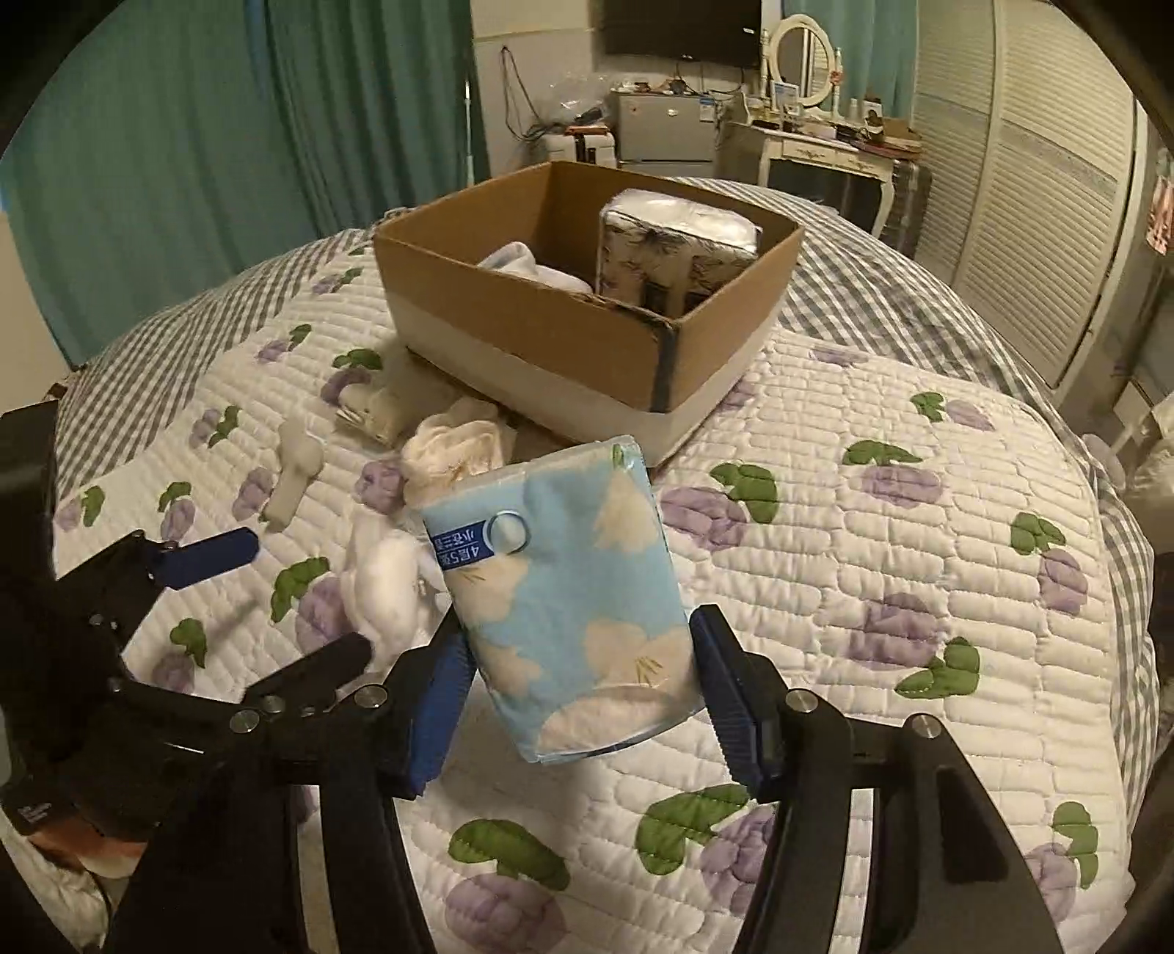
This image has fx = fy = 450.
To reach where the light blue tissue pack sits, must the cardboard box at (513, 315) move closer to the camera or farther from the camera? Closer.
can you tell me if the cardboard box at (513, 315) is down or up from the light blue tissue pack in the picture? Up.
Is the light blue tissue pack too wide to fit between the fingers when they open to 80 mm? No.
